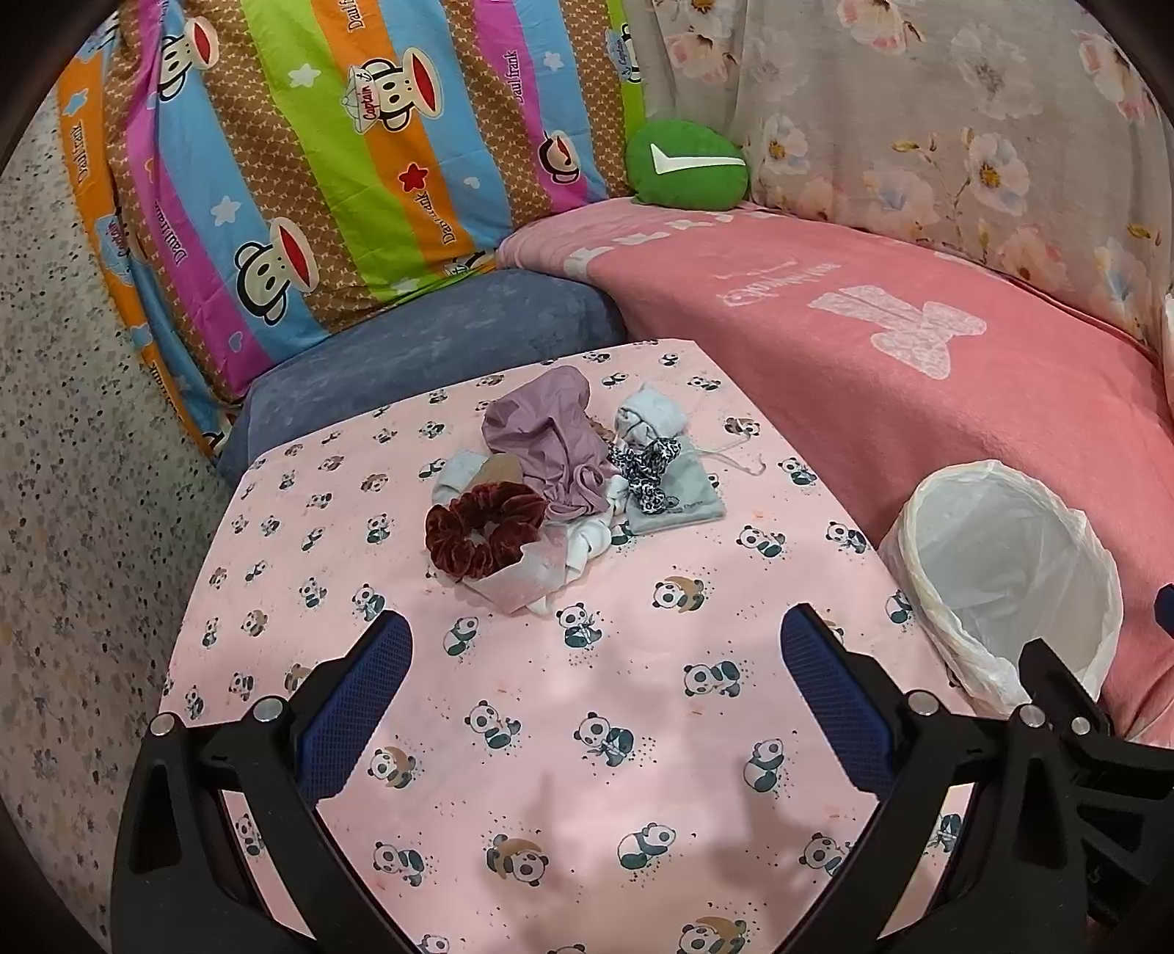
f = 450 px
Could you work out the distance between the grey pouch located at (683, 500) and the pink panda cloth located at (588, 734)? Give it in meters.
0.197 m.
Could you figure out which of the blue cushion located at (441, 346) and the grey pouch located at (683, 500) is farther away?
The blue cushion.
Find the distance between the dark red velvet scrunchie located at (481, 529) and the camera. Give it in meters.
0.309 m.
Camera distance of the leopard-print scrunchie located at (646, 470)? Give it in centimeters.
35.1 cm.
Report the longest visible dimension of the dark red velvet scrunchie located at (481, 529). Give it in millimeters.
87 mm.
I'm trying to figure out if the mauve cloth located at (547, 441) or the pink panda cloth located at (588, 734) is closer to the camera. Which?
The pink panda cloth.
